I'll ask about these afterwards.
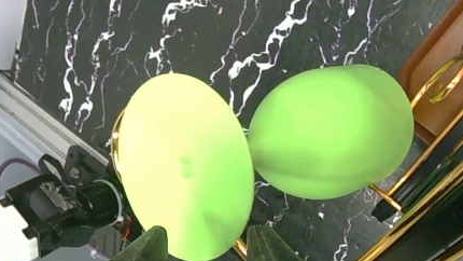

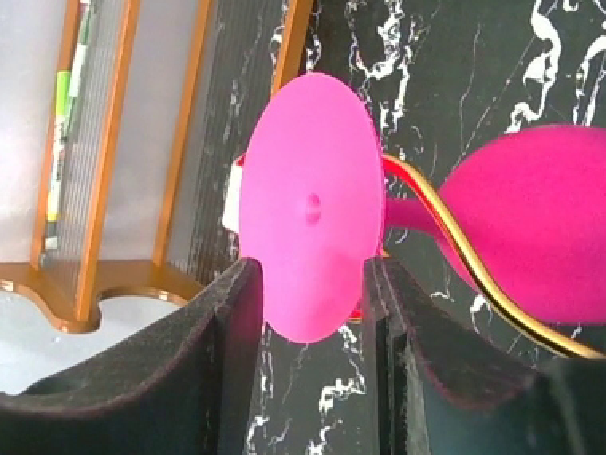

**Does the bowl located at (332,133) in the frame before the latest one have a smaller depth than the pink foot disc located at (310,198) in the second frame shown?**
no

